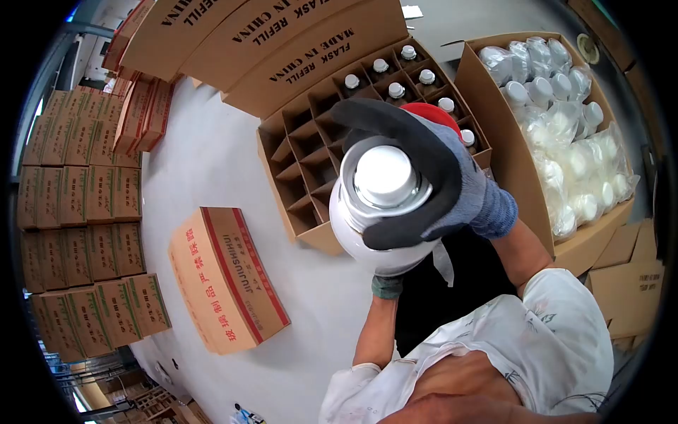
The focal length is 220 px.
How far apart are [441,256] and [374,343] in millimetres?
411

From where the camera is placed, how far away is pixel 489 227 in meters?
0.17

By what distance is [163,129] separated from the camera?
1.65 m

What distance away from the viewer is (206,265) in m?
0.80

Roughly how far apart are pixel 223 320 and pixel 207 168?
994 mm

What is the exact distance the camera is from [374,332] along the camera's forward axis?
0.35 m

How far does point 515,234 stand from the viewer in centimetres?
17.9

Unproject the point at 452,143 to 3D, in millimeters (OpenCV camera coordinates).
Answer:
(75, -45, 125)

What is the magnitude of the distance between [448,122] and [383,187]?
48.6 cm

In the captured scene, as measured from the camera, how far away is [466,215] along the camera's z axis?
14.3 centimetres

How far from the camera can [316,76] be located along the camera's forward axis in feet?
2.14

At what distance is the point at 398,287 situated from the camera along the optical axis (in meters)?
0.33

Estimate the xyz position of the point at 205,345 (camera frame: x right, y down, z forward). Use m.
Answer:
(-0.761, 0.764, 0.881)

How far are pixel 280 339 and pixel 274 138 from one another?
1.05 meters

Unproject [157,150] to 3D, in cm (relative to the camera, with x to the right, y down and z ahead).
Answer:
(-208.0, -69.3, 174.7)

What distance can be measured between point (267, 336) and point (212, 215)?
61.0 centimetres

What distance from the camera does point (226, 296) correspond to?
0.77 metres

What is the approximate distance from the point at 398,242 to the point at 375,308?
26.6 centimetres
